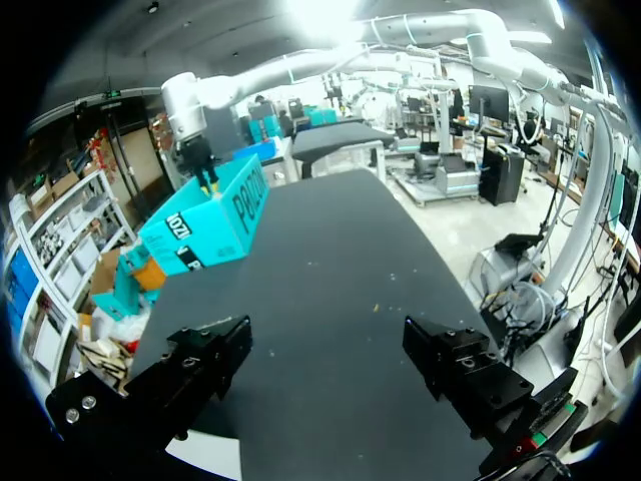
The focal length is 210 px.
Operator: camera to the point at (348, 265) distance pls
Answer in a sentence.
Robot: Measured from the camera, the point at (348, 265) is 0.40 m away.
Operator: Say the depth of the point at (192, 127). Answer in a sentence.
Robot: From where the picture was taken, the point at (192, 127) is about 0.41 m away.
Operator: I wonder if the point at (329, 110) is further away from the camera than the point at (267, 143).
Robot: yes
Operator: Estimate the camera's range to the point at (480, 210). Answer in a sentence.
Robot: The distance between the lens and the point at (480, 210) is 1.61 m.
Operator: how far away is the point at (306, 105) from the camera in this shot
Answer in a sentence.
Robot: The point at (306, 105) appears at a camera distance of 3.78 m.
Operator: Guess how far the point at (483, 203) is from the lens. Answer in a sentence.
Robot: The estimated depth of the point at (483, 203) from the camera is 1.68 m.
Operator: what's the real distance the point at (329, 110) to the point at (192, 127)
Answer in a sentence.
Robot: The point at (192, 127) lies at a distance from the point at (329, 110) of about 2.55 m.
